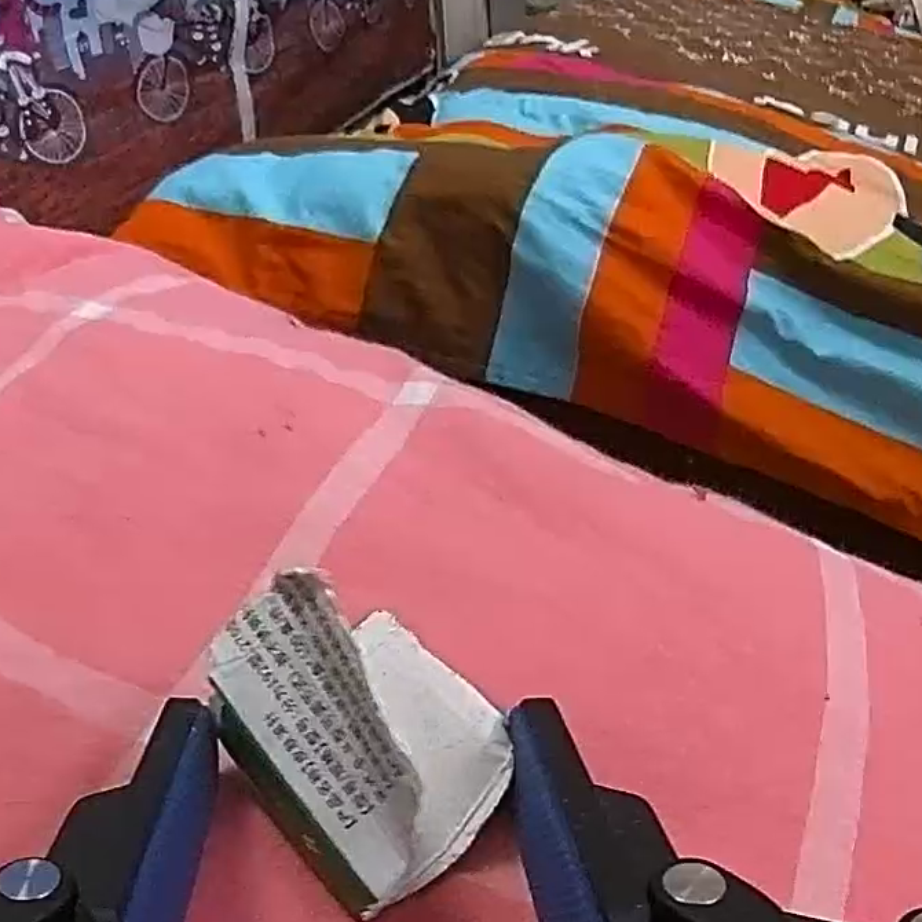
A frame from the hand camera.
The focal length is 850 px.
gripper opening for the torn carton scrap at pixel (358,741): 4.4 cm
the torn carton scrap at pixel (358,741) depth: 10.7 cm
